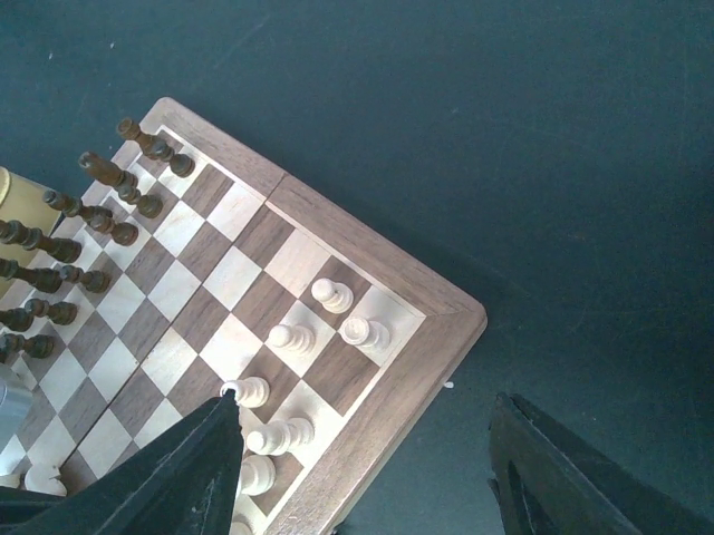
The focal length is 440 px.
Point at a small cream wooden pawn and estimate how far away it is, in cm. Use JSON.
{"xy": [279, 437], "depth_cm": 18.8}
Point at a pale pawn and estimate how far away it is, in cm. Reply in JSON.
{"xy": [336, 298], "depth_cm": 21.4}
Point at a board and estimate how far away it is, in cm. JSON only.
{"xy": [219, 270], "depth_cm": 26.1}
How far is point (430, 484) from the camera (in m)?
0.213
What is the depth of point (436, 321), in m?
0.211
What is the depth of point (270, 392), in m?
0.228
